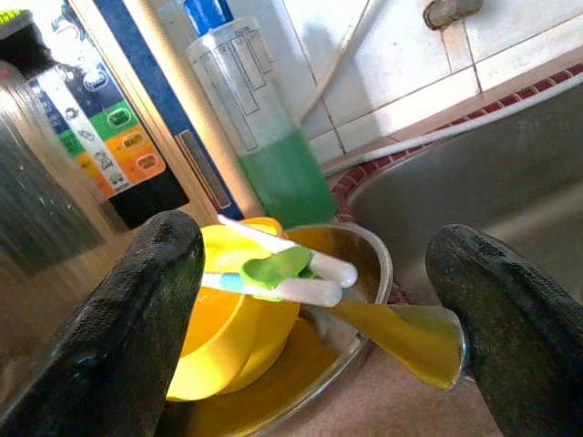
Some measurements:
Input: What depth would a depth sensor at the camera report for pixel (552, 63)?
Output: Depth: 45.4 cm.
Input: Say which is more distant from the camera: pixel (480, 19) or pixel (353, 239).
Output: It would be pixel (480, 19).
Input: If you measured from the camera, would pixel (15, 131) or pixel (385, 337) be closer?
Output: Looks like pixel (385, 337).
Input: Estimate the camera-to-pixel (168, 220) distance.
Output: Close to 9.4 cm.
